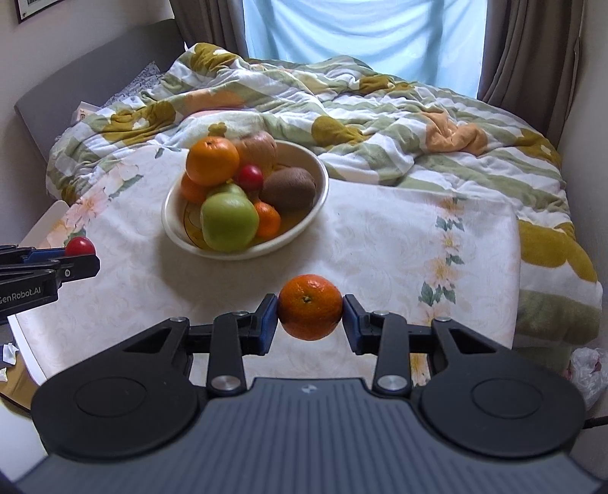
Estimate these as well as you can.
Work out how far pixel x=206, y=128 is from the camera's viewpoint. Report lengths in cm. It's roughly 79.8 cm from the lens.
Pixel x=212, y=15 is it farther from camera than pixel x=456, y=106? yes
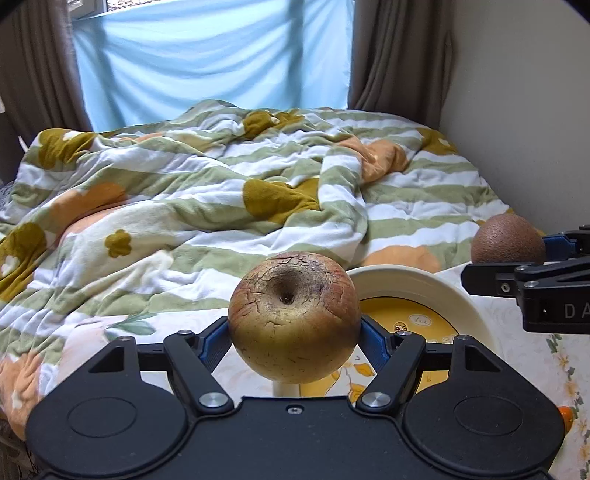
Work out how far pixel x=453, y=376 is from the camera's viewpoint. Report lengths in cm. It's roughly 6.7 cm from the lens.
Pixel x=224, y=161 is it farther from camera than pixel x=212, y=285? yes
